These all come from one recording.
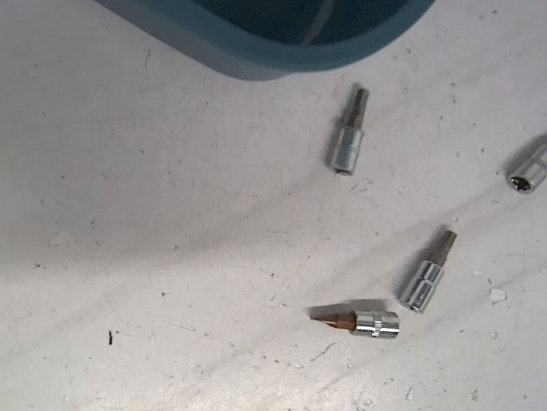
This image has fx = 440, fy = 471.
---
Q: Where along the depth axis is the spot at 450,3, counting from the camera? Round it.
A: roughly 0.21 metres
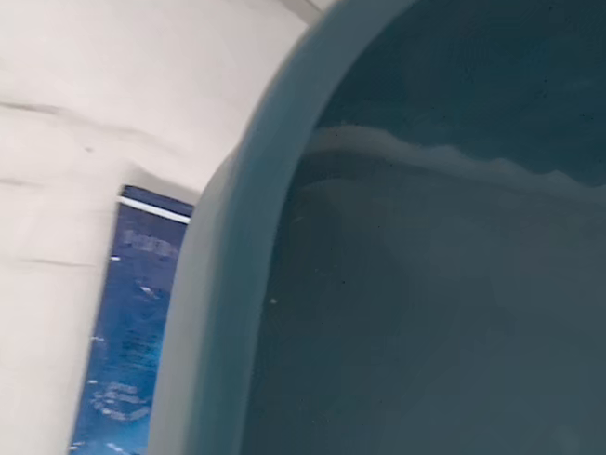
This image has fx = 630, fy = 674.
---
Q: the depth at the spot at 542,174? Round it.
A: roughly 0.16 metres
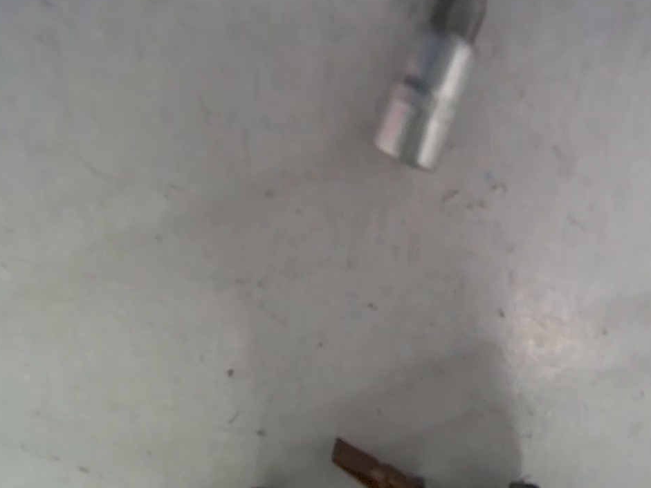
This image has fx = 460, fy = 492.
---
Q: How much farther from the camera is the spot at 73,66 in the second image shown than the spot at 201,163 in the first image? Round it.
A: 0.12 metres
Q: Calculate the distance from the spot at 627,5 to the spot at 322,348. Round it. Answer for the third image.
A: roughly 0.07 metres
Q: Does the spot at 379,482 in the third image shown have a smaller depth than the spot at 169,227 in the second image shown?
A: yes
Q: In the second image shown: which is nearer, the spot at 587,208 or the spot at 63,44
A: the spot at 587,208
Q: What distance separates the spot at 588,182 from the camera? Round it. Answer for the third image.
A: roughly 0.07 metres
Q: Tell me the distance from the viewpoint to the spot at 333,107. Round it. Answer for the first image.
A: roughly 0.20 metres
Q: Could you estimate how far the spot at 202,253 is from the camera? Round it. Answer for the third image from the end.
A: roughly 0.18 metres
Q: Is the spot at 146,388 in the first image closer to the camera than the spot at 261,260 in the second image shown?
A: no
